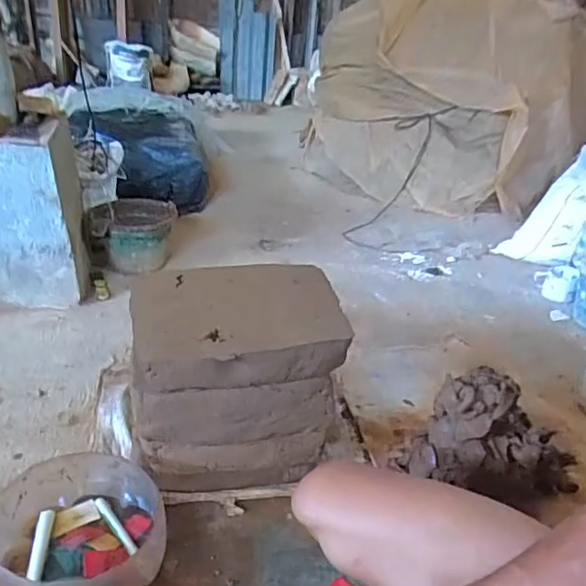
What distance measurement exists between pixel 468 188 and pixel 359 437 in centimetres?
141.8

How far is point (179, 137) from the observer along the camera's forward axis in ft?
7.336

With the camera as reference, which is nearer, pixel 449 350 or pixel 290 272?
pixel 290 272

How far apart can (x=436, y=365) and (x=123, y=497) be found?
2.559 feet

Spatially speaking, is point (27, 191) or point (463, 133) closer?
point (27, 191)

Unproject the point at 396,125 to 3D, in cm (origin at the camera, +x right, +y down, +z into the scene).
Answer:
(35.9, -57.4, 223.0)

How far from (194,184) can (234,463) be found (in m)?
1.396

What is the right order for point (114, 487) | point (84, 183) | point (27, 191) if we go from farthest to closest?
1. point (84, 183)
2. point (27, 191)
3. point (114, 487)

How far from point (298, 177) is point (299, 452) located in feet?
6.300

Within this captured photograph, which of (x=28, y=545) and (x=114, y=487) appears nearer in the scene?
(x=28, y=545)

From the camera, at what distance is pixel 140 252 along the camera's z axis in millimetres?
1570

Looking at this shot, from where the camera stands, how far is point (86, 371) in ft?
3.846

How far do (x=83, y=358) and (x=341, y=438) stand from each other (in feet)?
2.029

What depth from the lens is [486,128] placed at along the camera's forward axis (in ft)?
7.092

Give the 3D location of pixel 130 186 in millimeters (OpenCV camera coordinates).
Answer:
(-531, -321, 1827)

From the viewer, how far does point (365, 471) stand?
0.616 metres

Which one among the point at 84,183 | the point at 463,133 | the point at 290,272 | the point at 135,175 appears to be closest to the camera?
the point at 290,272

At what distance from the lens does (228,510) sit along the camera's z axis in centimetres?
84.4

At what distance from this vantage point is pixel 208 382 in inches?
29.08

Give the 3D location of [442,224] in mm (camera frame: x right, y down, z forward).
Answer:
(510, -210, 2085)

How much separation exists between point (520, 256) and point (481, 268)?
5.83 inches

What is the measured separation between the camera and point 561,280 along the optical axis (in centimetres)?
160.7

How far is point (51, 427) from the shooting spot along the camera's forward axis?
99.2 cm
